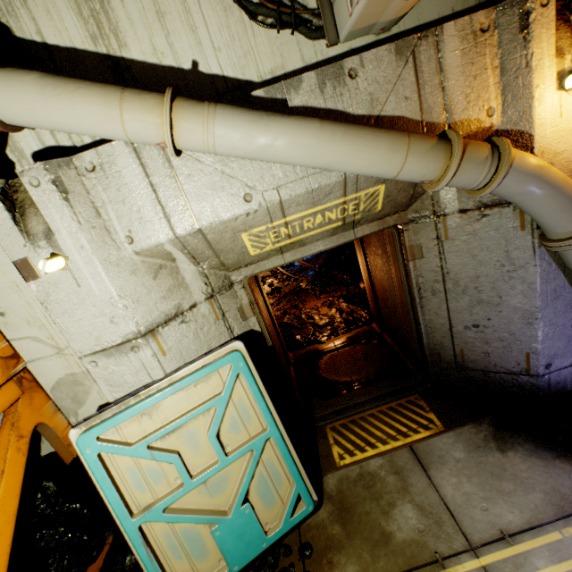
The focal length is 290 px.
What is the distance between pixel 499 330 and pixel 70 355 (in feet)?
15.9

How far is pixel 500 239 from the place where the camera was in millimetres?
2930

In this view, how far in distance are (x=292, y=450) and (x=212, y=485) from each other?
0.84 metres

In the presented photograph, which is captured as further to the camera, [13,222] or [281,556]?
[281,556]

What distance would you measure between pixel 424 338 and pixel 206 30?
4.01 m

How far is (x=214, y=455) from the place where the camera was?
108 inches

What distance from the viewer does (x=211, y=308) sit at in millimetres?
3121

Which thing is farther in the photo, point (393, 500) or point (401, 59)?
point (393, 500)

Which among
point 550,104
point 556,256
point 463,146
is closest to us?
point 463,146

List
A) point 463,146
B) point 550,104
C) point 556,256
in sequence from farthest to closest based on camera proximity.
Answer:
point 556,256, point 550,104, point 463,146

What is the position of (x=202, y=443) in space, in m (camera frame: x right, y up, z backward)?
(-0.79, -1.49, -2.70)

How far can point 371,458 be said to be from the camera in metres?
3.47

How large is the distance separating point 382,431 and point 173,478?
99.8 inches

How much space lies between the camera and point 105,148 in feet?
7.45

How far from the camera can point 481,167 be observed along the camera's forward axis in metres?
2.23

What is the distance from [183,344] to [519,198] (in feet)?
11.0

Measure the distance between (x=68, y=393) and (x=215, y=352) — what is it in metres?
1.91

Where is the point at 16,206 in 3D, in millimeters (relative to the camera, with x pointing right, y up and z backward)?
(-2194, 651, -2328)

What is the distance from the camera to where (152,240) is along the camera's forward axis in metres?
2.53

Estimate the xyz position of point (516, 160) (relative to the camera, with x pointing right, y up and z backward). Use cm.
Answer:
(180, 98, -224)

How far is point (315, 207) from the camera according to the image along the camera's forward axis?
9.04 ft

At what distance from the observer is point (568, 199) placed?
2.33 metres

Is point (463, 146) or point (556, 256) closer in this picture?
point (463, 146)
